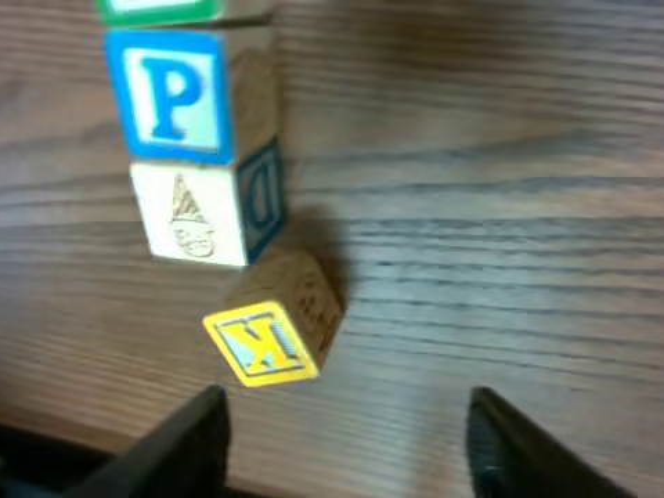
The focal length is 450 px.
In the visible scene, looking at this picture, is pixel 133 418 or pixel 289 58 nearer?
pixel 289 58

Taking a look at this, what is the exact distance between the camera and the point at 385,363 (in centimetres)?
16.9

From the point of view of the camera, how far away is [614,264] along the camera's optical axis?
0.414 feet

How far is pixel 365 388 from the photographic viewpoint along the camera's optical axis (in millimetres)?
178

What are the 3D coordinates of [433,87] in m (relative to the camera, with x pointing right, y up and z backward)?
(0.027, 0.042, -0.117)

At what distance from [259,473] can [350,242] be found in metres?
0.150

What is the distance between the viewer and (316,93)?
12.6 cm

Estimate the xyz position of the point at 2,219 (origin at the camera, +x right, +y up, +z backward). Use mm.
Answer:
(-137, 12, -189)

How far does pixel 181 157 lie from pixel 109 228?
7.9 cm

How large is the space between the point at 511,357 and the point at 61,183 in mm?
175

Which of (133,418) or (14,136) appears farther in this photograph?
(133,418)

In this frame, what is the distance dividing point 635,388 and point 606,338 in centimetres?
2.3

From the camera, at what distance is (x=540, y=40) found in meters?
0.105

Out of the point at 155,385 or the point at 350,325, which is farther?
the point at 155,385

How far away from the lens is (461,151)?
0.123m

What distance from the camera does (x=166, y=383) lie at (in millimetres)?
214

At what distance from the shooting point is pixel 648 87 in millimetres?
103

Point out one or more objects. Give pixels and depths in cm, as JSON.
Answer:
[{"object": "faint drawing", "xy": [190, 215], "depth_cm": 12.2}, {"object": "small yellow-tan wooden cube", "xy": [270, 332], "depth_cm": 13.4}]
